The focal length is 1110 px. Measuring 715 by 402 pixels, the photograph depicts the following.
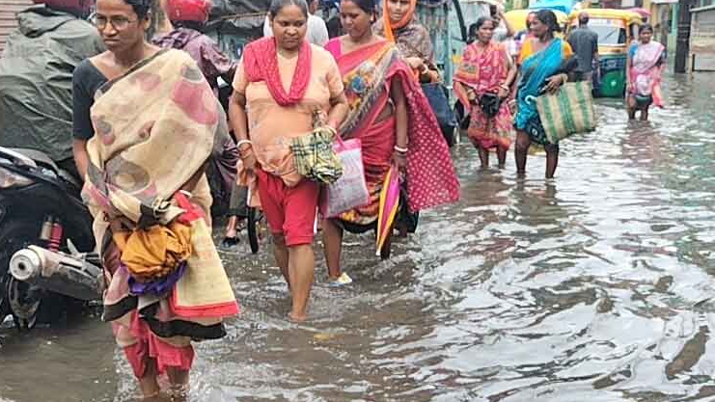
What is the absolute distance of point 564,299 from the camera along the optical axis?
5579mm

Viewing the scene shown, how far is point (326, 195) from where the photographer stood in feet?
17.9

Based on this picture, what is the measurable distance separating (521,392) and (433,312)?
1.27 meters

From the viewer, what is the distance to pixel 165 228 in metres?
3.63

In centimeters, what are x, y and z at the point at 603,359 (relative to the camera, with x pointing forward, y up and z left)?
(455, -65, -102)

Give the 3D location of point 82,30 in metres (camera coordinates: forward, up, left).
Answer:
(4.84, 0.74, 1.20)

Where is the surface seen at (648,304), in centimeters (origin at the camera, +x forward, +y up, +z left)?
(542, -51, -143)

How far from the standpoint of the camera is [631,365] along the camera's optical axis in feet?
14.6

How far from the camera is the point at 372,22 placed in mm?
5926

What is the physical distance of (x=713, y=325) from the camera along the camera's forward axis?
16.3 ft

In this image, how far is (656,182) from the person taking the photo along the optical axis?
9895 millimetres

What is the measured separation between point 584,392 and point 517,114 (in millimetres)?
6237

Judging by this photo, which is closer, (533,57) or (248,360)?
(248,360)

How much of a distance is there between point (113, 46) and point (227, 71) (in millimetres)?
3340

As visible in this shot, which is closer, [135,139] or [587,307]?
[135,139]

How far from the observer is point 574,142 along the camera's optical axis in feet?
45.3

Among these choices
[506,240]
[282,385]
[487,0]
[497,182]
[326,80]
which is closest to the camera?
[282,385]

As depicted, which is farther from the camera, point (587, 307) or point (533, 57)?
point (533, 57)

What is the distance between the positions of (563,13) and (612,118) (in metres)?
11.7

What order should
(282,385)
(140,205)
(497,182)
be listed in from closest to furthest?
(140,205) < (282,385) < (497,182)

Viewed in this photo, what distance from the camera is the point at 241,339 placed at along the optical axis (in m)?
4.94

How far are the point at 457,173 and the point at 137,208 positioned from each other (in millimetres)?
7447

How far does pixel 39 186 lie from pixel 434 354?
1.80m
